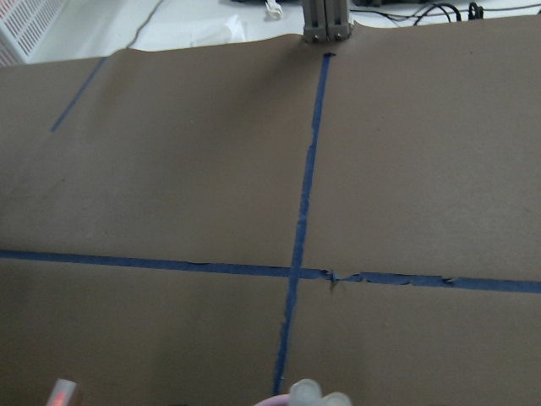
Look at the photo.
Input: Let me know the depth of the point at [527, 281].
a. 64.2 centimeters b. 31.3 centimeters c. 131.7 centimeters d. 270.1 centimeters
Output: b
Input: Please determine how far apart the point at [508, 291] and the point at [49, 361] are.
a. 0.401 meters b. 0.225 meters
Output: a
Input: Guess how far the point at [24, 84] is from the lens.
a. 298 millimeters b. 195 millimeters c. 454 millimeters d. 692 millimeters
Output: d
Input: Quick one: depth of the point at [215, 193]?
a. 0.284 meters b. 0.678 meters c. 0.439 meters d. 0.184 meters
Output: c
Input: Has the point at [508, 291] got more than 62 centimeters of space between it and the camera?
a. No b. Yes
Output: a
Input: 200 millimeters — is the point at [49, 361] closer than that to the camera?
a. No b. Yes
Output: a
